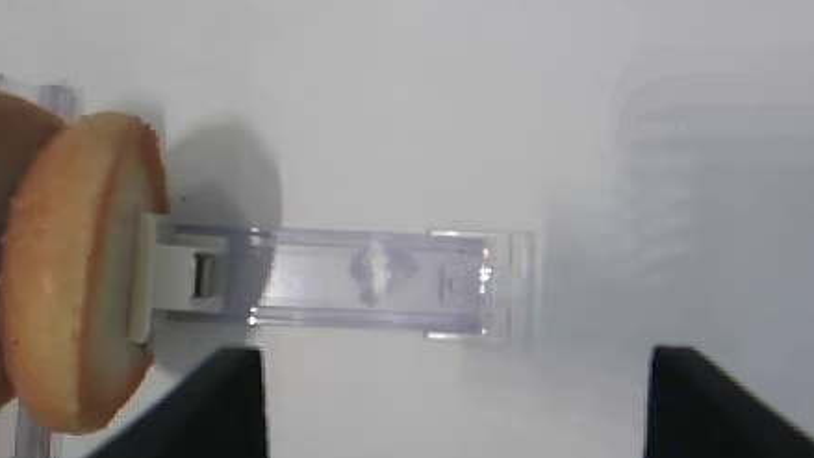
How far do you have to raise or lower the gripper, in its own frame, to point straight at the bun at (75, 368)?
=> It's 2.1 in down in the gripper's frame.
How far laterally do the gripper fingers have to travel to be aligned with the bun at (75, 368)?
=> Probably 3.8 in left.
